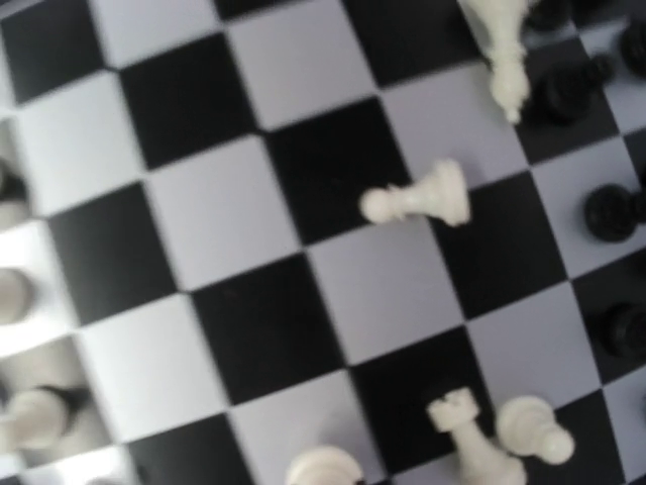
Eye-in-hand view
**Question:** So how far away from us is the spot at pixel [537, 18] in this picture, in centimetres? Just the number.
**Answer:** 12.7

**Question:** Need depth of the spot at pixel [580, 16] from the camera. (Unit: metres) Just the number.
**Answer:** 0.133

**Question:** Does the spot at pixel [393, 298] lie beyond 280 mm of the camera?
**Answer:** nope

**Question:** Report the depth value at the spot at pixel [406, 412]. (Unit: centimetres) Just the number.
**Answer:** 12.8

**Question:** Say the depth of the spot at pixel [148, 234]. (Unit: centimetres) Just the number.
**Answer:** 12.9

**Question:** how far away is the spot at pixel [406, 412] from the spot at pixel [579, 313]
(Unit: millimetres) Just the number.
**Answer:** 54

